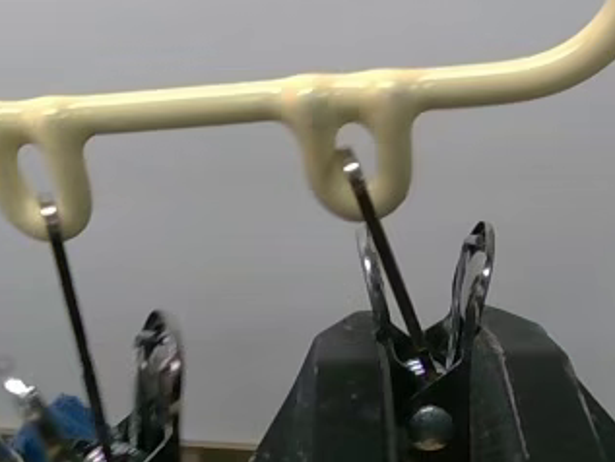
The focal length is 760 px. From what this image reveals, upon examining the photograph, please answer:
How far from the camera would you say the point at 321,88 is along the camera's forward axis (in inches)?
4.53

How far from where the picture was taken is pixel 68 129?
0.125 m

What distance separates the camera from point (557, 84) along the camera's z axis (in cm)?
11.3

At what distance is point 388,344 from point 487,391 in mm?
17

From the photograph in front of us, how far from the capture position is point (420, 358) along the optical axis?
0.098 m

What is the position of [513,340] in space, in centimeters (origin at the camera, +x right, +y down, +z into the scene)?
(2.3, 1.2, 8.4)

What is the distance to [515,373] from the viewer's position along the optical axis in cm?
7.9

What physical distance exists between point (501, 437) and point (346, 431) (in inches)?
0.63

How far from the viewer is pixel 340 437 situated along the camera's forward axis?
0.236 feet

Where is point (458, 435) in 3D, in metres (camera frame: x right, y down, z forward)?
(0.019, 0.026, 0.094)

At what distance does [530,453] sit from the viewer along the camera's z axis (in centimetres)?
6.9

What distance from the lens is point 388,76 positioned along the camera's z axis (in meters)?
0.114

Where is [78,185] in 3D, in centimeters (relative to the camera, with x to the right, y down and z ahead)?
(-3.9, -0.8, 13.0)

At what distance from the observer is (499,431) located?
7.6 centimetres
